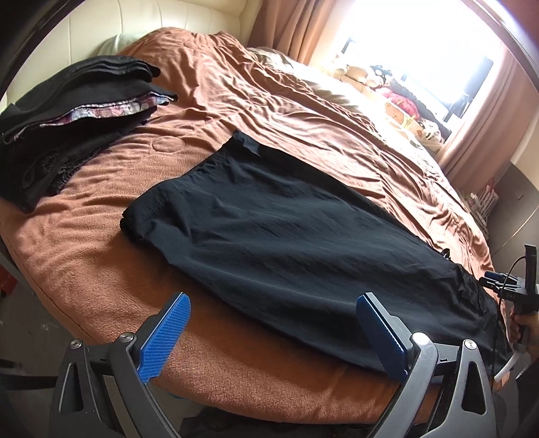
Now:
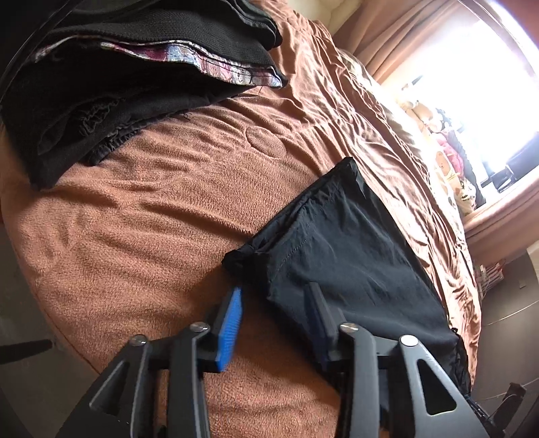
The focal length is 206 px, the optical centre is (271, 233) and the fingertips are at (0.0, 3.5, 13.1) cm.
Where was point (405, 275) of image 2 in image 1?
[329, 207]
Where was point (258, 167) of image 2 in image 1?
[159, 162]
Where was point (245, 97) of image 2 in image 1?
[153, 121]
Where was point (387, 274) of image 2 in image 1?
[299, 209]
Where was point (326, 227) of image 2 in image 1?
[215, 188]
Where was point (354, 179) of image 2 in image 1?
[242, 145]
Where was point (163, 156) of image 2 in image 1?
[94, 176]
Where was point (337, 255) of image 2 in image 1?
[224, 204]
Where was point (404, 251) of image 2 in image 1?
[328, 189]
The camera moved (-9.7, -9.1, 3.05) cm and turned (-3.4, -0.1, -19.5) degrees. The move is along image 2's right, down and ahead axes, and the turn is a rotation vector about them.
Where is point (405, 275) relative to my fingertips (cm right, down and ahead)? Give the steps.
Match in image 1: (329, 207)
Lens distortion: too large to triangulate
Estimated depth ≈ 24.2 cm
Right of the camera ≈ 18.9 cm
Down from the camera ≈ 5.9 cm
From the fingertips = (right, down, depth) - fingertips = (18.9, 5.9, 24.2) - (0.0, 3.5, 13.1) = (18.9, 2.4, 11.1) cm
Is that point where the fingertips would close? no
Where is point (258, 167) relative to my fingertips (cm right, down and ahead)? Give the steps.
Match in image 1: (159, 162)
Lens distortion: too large to triangulate
Estimated depth ≈ 20.4 cm
Right of the camera ≈ -1.3 cm
Down from the camera ≈ -6.7 cm
From the fingertips = (right, down, depth) - fingertips = (-1.3, -6.7, 20.4) - (0.0, 3.5, 13.1) = (-1.3, -10.2, 7.3) cm
Is that point where the fingertips would close? no
